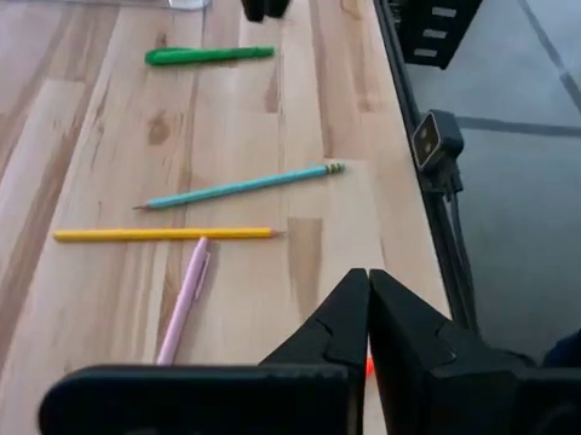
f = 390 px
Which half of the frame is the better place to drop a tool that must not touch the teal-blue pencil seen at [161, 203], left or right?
right

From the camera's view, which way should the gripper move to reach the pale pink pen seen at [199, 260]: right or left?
left

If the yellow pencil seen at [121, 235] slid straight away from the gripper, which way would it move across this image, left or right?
left

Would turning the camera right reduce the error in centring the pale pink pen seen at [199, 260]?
no

